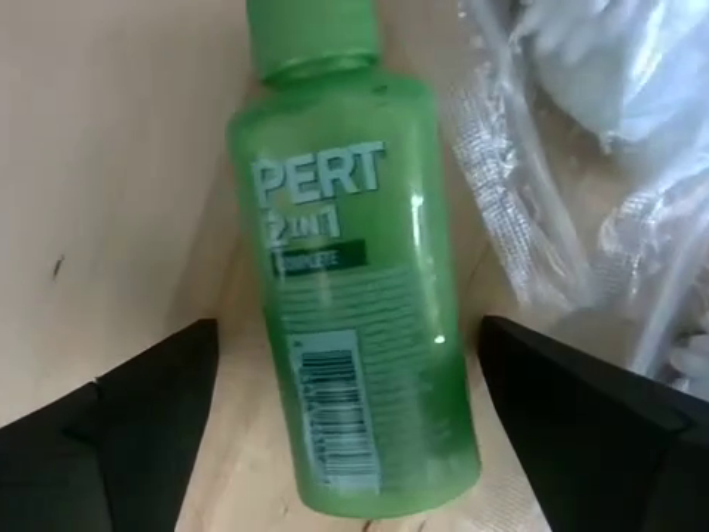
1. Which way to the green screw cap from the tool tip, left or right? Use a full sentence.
Horizontally, the green screw cap is offset from the gripper to the left.
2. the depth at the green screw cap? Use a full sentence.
From the lens, the green screw cap is about 7.6 cm away.
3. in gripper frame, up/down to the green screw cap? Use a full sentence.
From the hand camera's perspective, the green screw cap is offset from the gripper centerline by 6.3 cm up.
